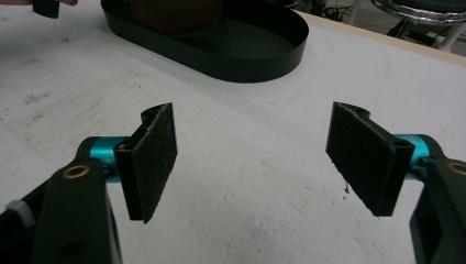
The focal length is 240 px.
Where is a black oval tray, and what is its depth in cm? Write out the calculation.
Location: (246, 50)
Opposite edges: (130, 41), (304, 41)
Size in pixels = 304 - 130 = 174 px
Real size ≈ 22.0 cm
Depth = focal length * real size / size in pixels = 240 * 22.0 / 174 = 30.3 cm
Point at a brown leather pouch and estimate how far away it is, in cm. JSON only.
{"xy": [172, 17], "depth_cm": 29.4}
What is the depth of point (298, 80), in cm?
26.3
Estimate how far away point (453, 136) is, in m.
0.21
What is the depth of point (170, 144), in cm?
11.0
